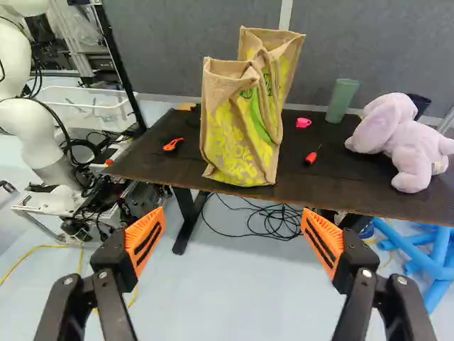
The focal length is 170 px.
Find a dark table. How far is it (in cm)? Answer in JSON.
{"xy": [167, 160], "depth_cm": 58.3}
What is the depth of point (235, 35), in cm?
75.3
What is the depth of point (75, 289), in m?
0.097
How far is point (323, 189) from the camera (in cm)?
49.1
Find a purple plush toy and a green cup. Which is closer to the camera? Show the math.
Purple plush toy: at (408, 146), depth ≈ 45.7 cm
Green cup: at (342, 99), depth ≈ 70.5 cm
Depths: 45.7 < 70.5
Answer: purple plush toy
